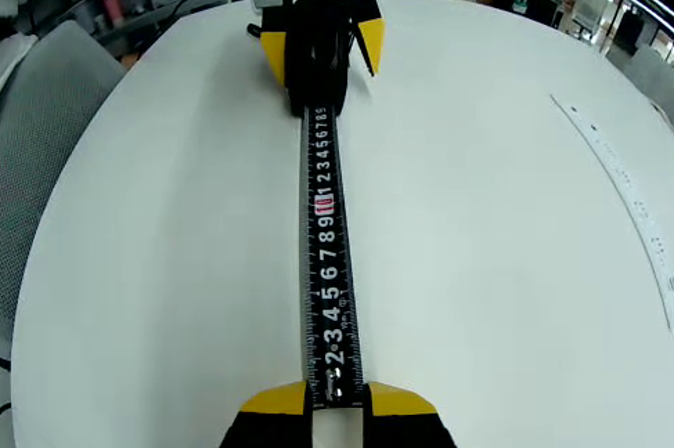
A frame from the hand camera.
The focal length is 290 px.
> The black tape measure width?
(A) 22mm
(B) 6mm
(C) 11mm
(D) 3mm
A
